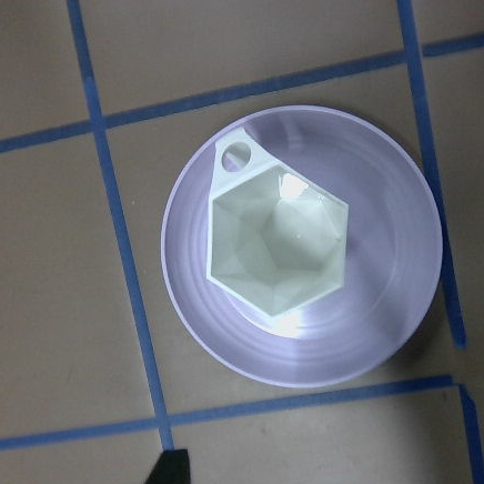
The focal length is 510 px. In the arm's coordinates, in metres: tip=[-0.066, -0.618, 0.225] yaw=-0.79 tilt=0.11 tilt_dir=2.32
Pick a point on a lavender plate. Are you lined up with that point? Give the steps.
Lavender plate: pixel (345, 333)
Spot straight below the gripper: (361, 314)
Offset right in the picture ~ -0.012 m
Offset up in the picture ~ -0.015 m
Picture right, in the arm's axes = (cos(yaw), sin(yaw)) = (cos(-0.79), sin(-0.79)) = (0.704, -0.710)
Picture up, in the arm's axes = (-sin(yaw), cos(yaw)) = (0.710, 0.704)
Move = offset right * picture right + offset up * picture up = -0.012 * (0.704, -0.710) + (-0.015) * (0.710, 0.704) = (-0.019, -0.002) m
New position = tip + move = (-0.066, -0.618) + (-0.019, -0.002) = (-0.085, -0.620) m
Distance to move = sqrt((-0.019)**2 + (-0.002)**2) = 0.019 m
Lined up (within 0.02 m)? 0.019 < 0.02, so yes
